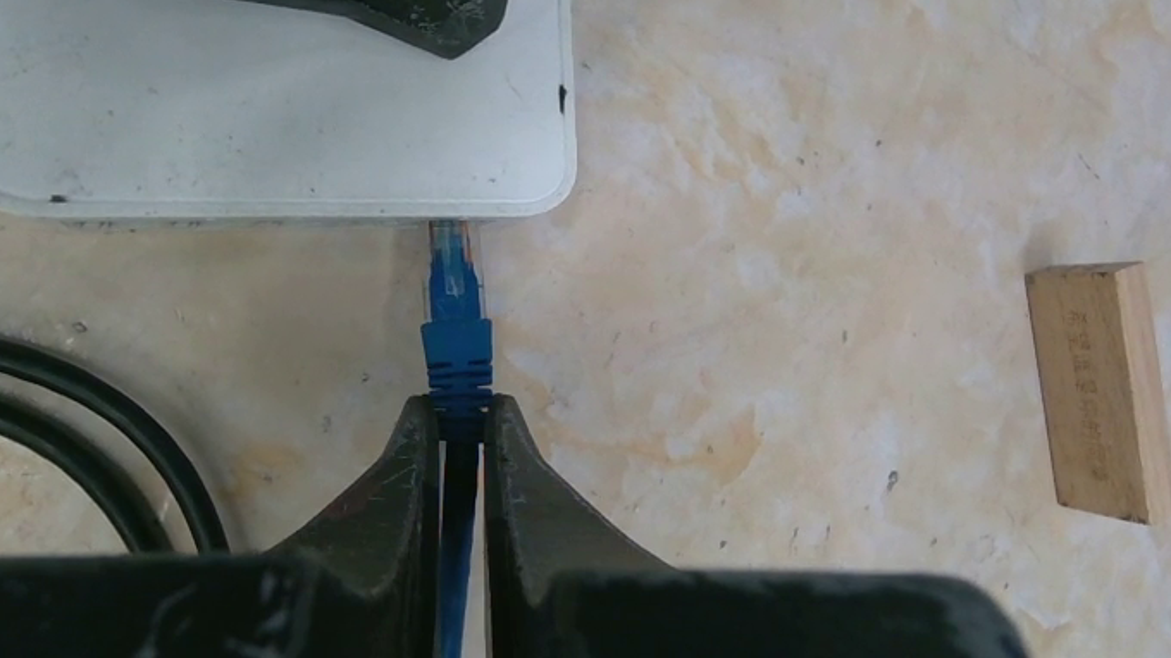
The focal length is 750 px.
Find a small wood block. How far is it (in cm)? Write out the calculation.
Position in the image: (1089, 304)
Edges: (1084, 266), (1119, 517)
Apparent size = √((1119 − 1084)² + (517 − 266)²) = 253 px
Real size ≈ 7.5 cm
Distance = focal length × real size ÷ apparent size = 750 × 7.5 ÷ 253 = 22.2 cm
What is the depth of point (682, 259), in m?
0.180
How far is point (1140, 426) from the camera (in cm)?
20.9
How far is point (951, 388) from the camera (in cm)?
21.5
